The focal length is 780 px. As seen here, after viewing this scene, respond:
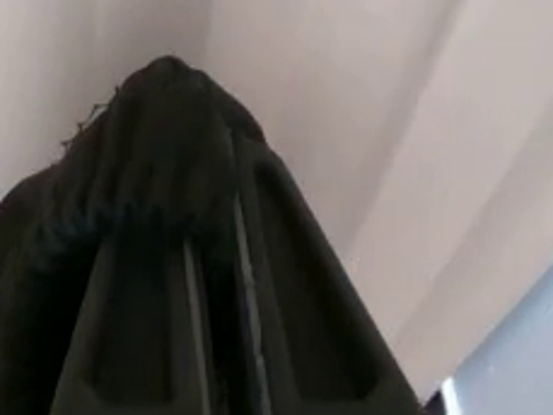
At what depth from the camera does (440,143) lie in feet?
2.32

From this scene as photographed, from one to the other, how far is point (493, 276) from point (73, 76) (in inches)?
19.44

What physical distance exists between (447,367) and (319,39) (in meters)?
0.56

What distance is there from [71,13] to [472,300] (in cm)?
55.5

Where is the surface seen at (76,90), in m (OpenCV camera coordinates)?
(-0.172, -0.100, 0.654)

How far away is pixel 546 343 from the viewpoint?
900 mm

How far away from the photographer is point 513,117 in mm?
694

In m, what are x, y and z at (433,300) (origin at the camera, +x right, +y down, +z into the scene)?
(0.169, 0.103, 0.926)

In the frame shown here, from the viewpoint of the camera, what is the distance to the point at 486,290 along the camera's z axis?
2.967 ft

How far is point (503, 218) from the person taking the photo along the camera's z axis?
2.661 ft

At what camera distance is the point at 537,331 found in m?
0.92

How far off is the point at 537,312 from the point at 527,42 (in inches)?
15.42

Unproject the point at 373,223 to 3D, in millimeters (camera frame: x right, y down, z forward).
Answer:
(88, 15, 787)

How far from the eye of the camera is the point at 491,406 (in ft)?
3.30

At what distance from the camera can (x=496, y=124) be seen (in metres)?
0.70

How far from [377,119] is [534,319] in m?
0.37

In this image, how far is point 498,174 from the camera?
758mm
